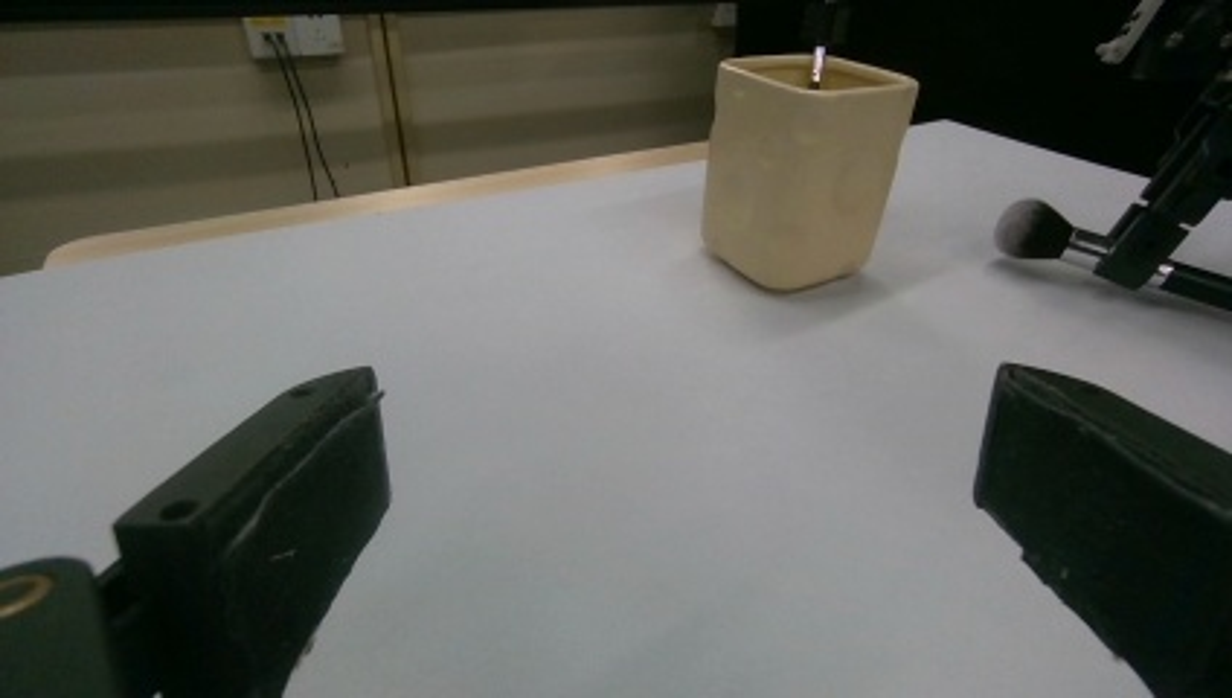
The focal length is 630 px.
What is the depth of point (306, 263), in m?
0.361
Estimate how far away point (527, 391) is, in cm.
27.3
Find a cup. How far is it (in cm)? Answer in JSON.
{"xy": [806, 167], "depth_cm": 30.3}
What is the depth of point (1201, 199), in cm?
31.6
